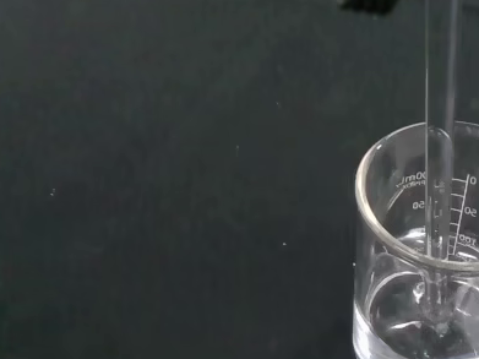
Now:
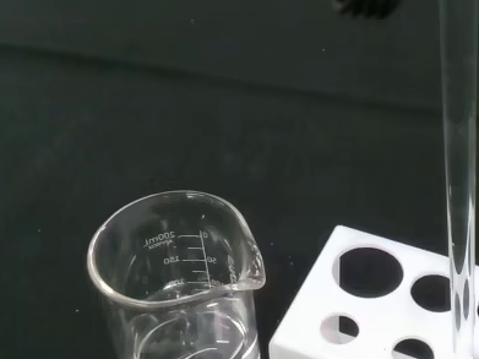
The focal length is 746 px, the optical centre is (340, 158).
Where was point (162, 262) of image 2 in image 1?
[411, 206]
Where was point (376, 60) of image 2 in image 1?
out of view
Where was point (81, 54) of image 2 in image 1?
out of view
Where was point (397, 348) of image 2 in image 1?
out of view
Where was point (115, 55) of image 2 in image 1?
out of view
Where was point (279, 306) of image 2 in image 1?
out of view
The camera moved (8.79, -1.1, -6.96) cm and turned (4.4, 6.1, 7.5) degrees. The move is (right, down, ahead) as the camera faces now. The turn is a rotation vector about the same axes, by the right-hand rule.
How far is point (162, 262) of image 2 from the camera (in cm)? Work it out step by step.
In image 1: (411, 206)
Lens distortion: small
Corrected for the turn = (411, 206) rotated by (-4.4, -6.1, -7.5) degrees = (341, 259)
Parallax in x = 341 - 162 = 179 px
Pixels from centre = 341 - 340 = 1 px
Depth = (focal length * move right - pixels from centre * move ahead) / parallax = (746 * 8.79 - 1 * (-6.96)) / 179 = (6557.34 - (-6.96)) / 179 = 6564.3 / 179 = 36.7 cm
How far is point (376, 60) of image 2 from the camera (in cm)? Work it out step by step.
In image 1: out of view, so can't triangulate
Depth: about 61.3 cm
